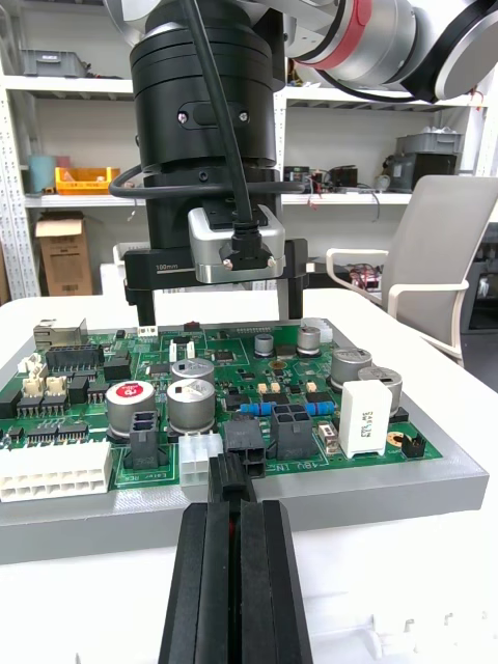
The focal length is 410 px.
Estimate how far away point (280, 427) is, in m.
0.147
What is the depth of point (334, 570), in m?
0.151
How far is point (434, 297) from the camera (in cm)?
119.1
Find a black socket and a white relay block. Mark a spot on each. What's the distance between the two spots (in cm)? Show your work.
Black socket: at (245, 431), depth ≈ 14.7 cm
White relay block: at (363, 415), depth ≈ 14.9 cm
Gap across the image ≈ 4.4 cm
Depth gap = 14.9 − 14.7 = 0.2 cm
Straight-line distance = √(gap across the image² + depth gap²) = √(4.4² + 0.2²) = 4.4 cm
